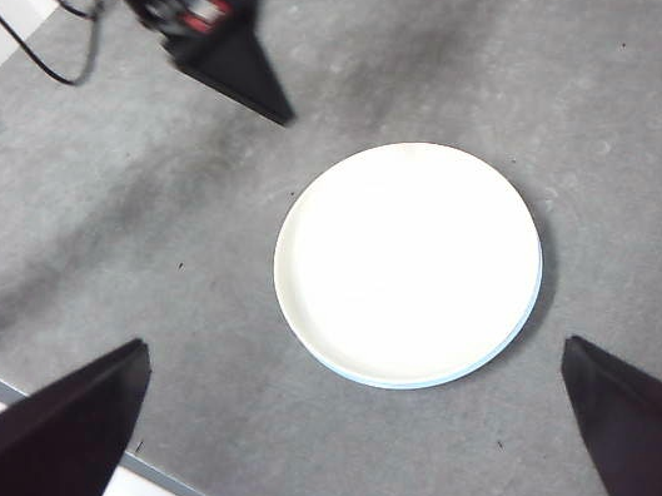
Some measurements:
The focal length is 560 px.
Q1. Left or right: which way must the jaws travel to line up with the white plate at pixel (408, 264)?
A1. From the hand's current position, the white plate at pixel (408, 264) is to the right.

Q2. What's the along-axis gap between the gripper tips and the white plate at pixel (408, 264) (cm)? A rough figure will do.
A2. The axial distance from the jaws to the white plate at pixel (408, 264) is 31 centimetres.

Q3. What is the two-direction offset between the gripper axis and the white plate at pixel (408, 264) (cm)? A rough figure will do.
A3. The alignment correction needed for the white plate at pixel (408, 264) in the end effector's frame is 4 centimetres right and 13 centimetres down.

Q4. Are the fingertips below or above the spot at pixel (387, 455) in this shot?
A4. In the shot, the fingertips are above the spot at pixel (387, 455).

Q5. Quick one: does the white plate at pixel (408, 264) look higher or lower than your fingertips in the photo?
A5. In the photo, the white plate at pixel (408, 264) appears higher than the fingertips.

